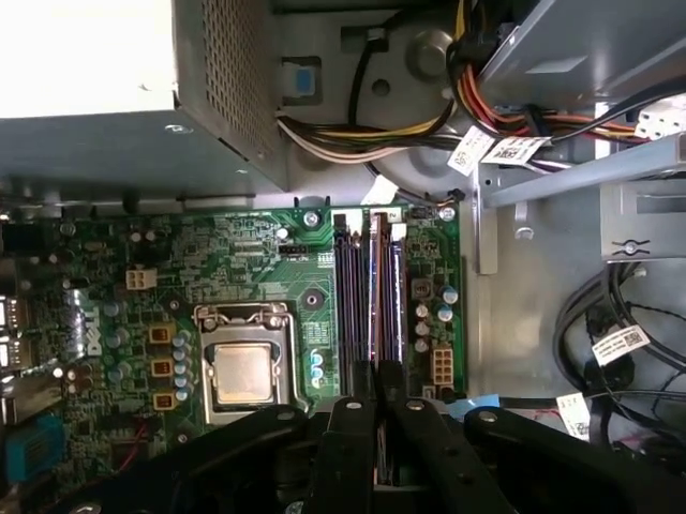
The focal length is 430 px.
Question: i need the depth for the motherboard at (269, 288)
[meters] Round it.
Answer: ~0.23 meters

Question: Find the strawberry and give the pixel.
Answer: Not in frame

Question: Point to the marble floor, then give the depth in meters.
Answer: Not in this picture

